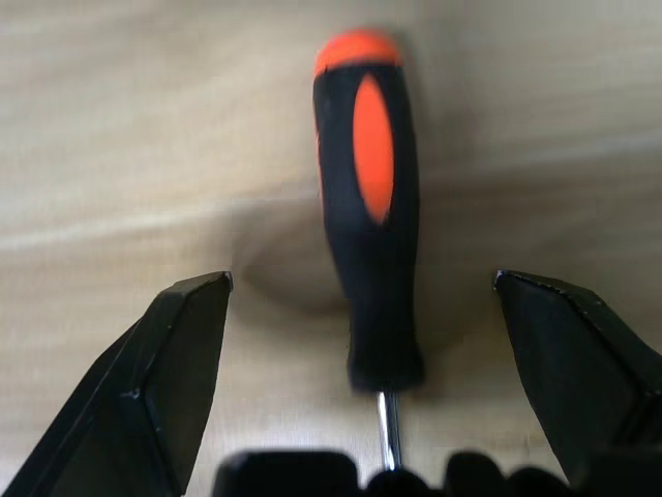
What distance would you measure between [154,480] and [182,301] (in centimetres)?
3.0

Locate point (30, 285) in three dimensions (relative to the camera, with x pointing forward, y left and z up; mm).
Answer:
(125, 93, -10)

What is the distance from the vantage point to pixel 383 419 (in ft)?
0.345

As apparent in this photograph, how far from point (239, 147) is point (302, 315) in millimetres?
52

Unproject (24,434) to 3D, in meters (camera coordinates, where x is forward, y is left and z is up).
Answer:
(0.121, 0.091, -0.054)

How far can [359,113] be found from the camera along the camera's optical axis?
0.311 feet

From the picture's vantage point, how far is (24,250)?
127 millimetres

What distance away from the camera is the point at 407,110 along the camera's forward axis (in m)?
0.098

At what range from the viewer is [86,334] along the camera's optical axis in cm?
12.2

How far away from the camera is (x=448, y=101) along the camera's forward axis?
11.5 centimetres

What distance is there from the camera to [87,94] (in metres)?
0.131

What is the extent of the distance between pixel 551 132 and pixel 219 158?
9.4cm

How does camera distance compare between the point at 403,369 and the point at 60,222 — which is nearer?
the point at 403,369

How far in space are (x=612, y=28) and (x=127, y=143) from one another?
144 mm

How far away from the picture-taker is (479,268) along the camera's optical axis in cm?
10.8

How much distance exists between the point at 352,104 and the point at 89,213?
0.088 metres

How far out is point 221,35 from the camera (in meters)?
0.125

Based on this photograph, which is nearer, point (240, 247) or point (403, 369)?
point (403, 369)

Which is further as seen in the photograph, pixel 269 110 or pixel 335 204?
pixel 269 110

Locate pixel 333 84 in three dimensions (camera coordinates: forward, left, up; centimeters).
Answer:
(9.7, -0.1, 4.0)

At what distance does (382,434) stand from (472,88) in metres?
0.097
